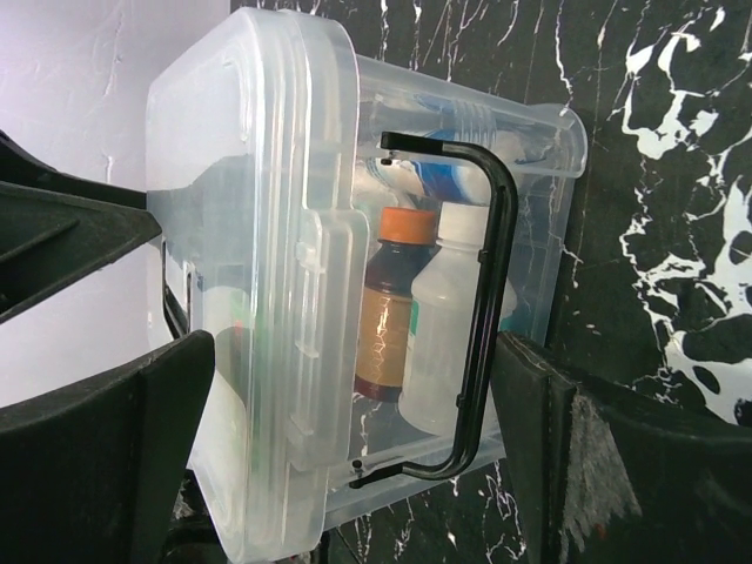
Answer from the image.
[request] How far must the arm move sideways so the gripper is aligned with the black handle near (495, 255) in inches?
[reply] 1.6 inches right
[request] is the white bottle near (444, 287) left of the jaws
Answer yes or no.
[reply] no
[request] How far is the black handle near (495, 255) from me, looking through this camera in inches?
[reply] 5.0 inches
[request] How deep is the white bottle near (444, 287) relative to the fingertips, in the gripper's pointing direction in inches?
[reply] 0.4 inches
